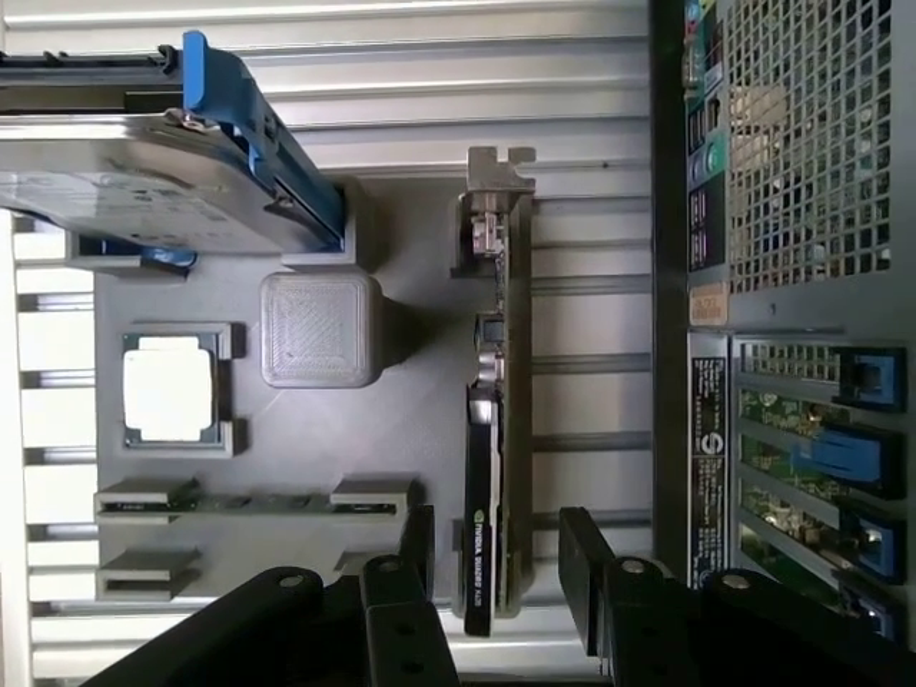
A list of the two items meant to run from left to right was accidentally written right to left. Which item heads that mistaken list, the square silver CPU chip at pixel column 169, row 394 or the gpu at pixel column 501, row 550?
The gpu
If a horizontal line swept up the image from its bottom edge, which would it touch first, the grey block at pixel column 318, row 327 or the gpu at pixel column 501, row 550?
The gpu
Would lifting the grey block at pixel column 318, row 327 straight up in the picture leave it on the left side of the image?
Yes
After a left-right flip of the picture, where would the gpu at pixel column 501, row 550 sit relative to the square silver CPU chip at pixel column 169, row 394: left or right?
Left
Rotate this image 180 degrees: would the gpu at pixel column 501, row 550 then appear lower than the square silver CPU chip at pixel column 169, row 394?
No
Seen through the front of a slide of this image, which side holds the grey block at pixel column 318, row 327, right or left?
Left
